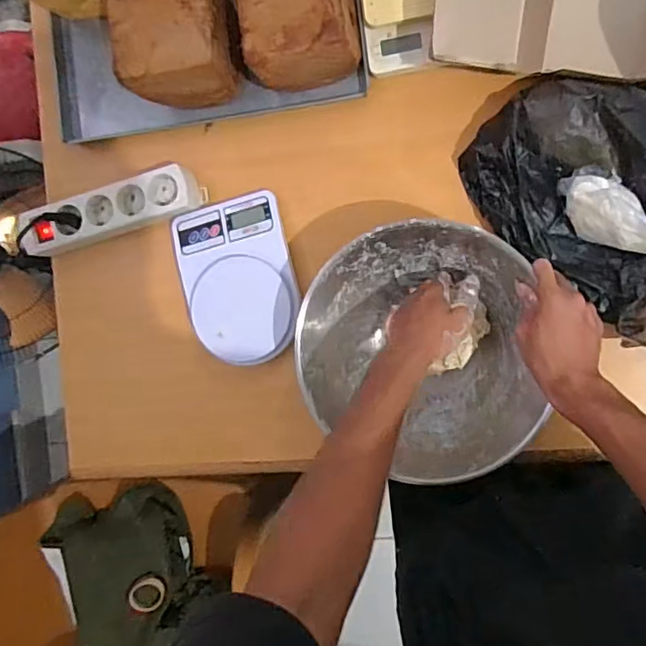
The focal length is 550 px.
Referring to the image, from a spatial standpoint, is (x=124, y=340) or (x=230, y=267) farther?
(x=124, y=340)

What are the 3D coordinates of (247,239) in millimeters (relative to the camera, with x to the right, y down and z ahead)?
(-88, -101, 664)

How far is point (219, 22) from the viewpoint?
0.601 meters

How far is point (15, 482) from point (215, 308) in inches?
45.13

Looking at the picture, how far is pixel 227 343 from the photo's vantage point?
0.661 metres

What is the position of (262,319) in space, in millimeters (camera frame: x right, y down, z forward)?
(-68, -6, 649)

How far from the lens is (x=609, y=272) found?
0.565m

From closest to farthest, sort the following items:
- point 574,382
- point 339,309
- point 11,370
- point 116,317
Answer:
point 574,382
point 339,309
point 116,317
point 11,370

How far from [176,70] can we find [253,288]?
250 millimetres

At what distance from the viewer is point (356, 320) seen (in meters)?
0.630

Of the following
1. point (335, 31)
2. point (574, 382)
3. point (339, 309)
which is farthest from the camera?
point (339, 309)

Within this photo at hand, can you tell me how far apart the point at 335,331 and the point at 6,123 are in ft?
4.132

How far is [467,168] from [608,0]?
0.219m

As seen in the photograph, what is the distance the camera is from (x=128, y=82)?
0.598 metres

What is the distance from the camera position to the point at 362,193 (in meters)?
0.644

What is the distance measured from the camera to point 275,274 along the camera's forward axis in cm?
64.6

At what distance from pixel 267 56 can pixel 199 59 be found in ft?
0.258

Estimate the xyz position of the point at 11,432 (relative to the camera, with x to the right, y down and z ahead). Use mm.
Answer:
(-796, 277, 1503)

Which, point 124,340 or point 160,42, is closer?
point 160,42

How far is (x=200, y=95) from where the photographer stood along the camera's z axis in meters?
0.627

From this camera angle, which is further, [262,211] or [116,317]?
[116,317]

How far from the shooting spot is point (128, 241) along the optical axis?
0.702 meters

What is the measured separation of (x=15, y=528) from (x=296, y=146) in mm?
866
